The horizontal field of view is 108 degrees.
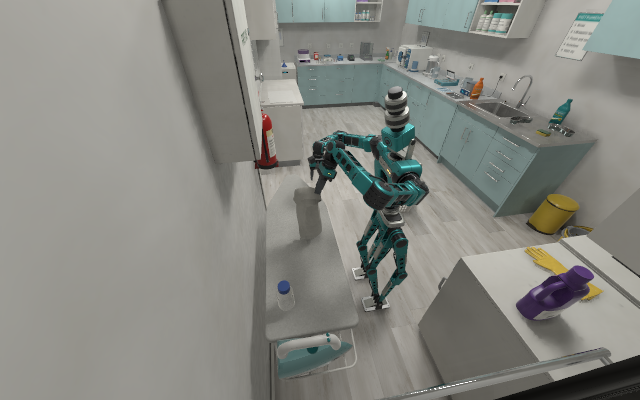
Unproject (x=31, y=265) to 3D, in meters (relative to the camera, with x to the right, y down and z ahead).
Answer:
(-0.253, 0.058, 0.205)

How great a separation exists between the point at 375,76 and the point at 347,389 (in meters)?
5.39

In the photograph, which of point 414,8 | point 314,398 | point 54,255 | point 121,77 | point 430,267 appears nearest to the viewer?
point 54,255

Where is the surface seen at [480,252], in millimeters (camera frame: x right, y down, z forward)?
(1567, 513, 2283)

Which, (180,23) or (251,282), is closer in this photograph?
(180,23)

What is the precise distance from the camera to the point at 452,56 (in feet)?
12.38

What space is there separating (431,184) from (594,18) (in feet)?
6.54

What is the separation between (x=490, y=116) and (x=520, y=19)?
1050mm

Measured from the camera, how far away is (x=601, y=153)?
2129 millimetres

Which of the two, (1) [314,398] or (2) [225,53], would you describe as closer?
(2) [225,53]

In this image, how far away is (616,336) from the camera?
3.053 feet

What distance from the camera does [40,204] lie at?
218 mm

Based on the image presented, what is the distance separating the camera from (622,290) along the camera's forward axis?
1.09 m

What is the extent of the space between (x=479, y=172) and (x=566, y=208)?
82.3 centimetres

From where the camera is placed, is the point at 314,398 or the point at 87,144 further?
the point at 314,398

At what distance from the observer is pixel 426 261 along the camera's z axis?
2202 millimetres

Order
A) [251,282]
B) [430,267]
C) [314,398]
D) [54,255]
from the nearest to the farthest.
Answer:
[54,255]
[251,282]
[314,398]
[430,267]

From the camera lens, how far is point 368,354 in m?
1.62

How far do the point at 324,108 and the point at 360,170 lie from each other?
16.205 ft

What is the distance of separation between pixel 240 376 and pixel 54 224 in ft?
2.68

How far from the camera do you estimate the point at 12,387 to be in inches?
7.21

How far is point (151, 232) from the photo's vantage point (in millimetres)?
385

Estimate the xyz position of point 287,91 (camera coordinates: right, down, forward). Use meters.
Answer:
(-0.455, -1.520, 3.274)
